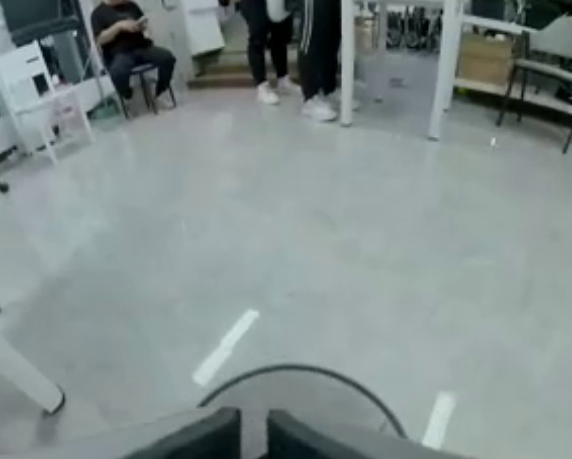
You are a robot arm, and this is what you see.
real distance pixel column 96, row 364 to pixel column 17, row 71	2.47 m.
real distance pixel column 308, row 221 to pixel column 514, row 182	1.01 m.
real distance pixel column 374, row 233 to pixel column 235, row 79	2.91 m.
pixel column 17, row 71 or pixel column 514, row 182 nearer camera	Pixel column 514, row 182.
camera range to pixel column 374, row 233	0.97 m.
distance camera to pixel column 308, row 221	1.03 m.
